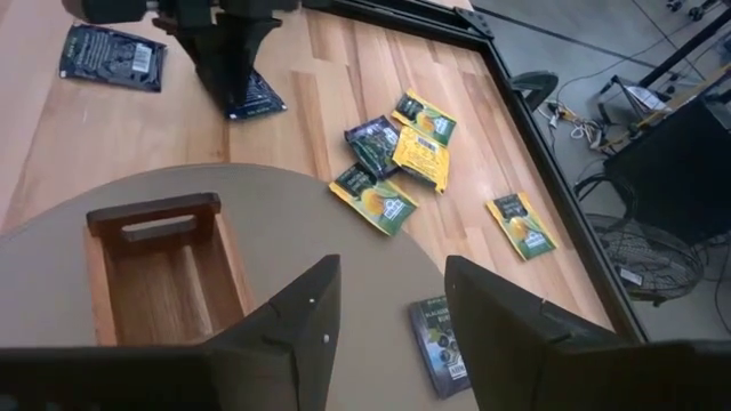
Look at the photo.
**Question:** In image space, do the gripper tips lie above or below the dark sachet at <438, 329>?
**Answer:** above

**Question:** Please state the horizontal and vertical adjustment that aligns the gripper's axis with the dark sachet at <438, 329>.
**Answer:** 5.1 cm right / 14.6 cm down

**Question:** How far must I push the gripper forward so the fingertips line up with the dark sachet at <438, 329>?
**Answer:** 15.6 cm

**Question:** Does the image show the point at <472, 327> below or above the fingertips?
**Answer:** below

